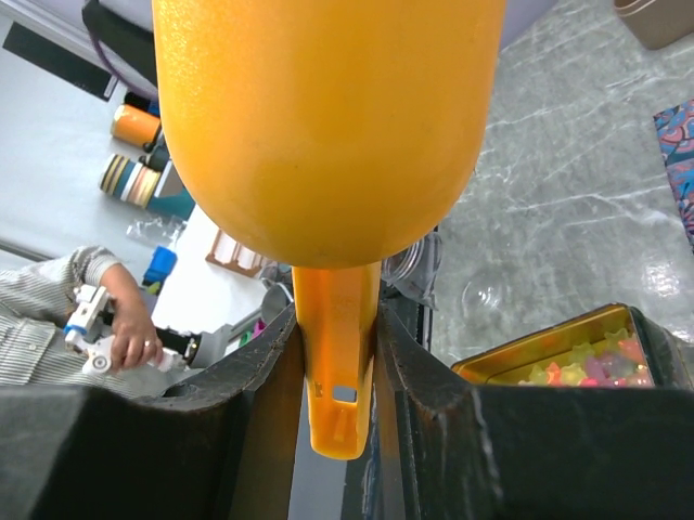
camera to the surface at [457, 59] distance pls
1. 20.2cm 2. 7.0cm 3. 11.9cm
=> 2.
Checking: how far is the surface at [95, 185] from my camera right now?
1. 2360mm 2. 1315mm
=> 1.
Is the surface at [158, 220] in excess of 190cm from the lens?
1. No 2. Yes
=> 2.
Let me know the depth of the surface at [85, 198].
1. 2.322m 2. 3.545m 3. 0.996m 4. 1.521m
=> 1.
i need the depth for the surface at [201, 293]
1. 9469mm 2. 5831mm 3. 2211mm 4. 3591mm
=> 3.
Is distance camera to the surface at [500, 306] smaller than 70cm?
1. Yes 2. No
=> 1.
